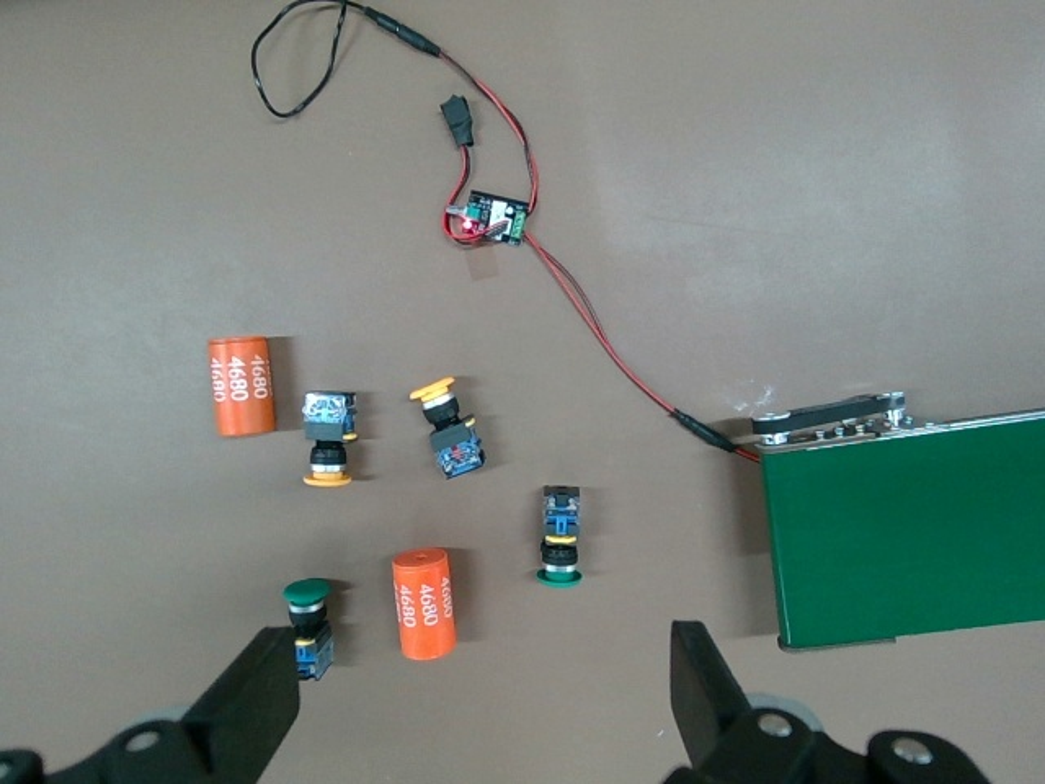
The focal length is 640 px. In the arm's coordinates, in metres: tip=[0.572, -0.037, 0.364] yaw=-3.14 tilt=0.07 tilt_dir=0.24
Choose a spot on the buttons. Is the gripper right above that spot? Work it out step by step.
Buttons: at (560, 530)
Spot straight below the gripper: (546, 426)
Offset right in the image ≈ 0.012 m
Offset up in the image ≈ -0.078 m
Image right, in the arm's axes = (cos(yaw), sin(yaw)) = (cos(-3.14), sin(-3.14)) = (-1.000, -0.002)
Image up, in the arm's axes = (-sin(yaw), cos(yaw)) = (0.002, -1.000)
Move = offset right × image right + offset up × image up = 0.012 × (-1.000, -0.002) + (-0.078) × (0.002, -1.000) = (-0.012, 0.078) m
Target = tip + move = (0.572, -0.037) + (-0.012, 0.078) = (0.560, 0.041) m
Distance to move = √((-0.012)² + 0.078²) = 0.079 m
Lined up (within 0.02 m)? 0.079 ≥ 0.02, so no
